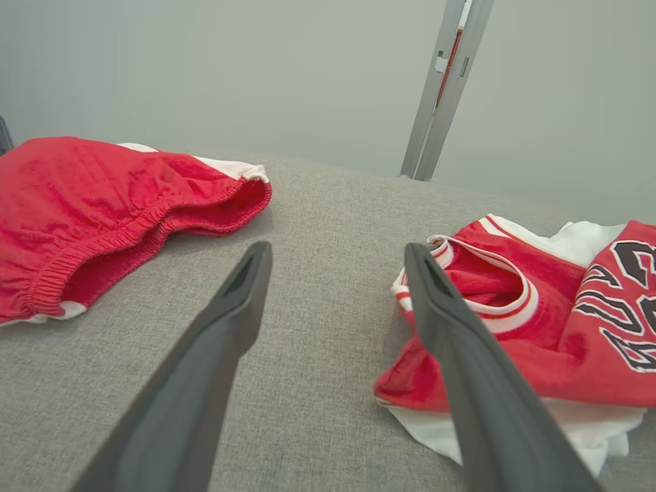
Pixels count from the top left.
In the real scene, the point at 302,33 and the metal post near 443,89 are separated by twelve inches, point to point.
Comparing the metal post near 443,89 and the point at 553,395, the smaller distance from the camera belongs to the point at 553,395.
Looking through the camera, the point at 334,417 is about seven inches away.
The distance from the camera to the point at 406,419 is seven inches.
